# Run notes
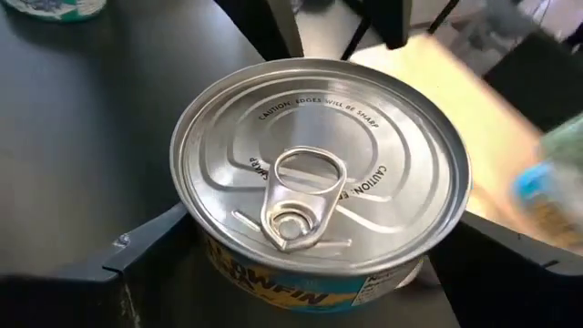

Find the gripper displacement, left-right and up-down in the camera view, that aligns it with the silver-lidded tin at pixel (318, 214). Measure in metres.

0.004 m to the left and 0.018 m up

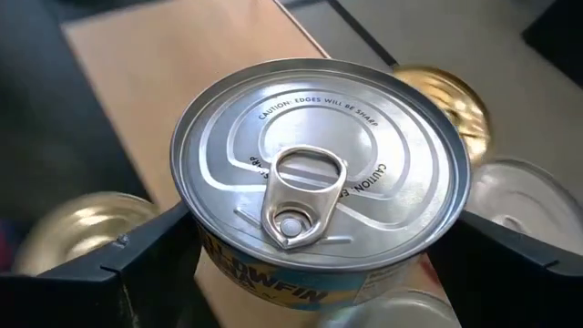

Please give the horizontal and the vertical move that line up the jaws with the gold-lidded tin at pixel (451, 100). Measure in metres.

0.107 m to the right and 0.024 m up

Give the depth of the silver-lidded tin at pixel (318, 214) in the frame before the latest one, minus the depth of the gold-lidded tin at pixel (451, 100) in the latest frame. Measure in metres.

-0.141 m

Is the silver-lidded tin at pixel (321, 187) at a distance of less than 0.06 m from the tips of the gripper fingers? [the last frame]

yes

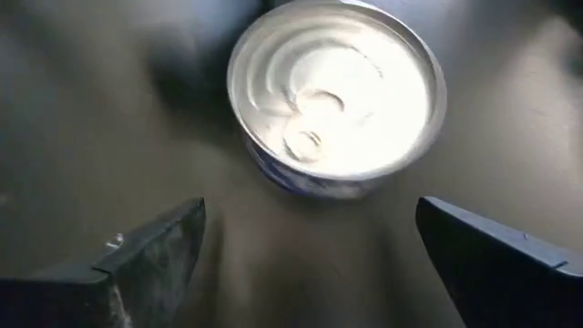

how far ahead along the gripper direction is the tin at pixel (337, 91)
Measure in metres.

around 0.013 m

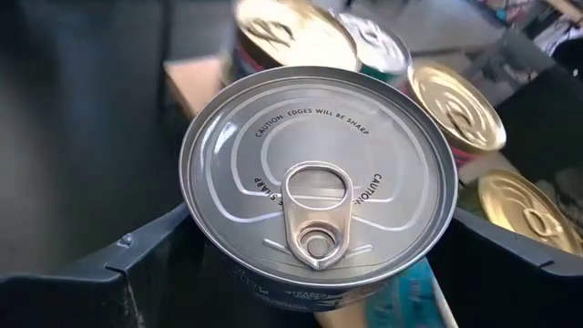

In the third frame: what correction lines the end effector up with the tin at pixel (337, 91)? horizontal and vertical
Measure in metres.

0.007 m to the right and 0.042 m up

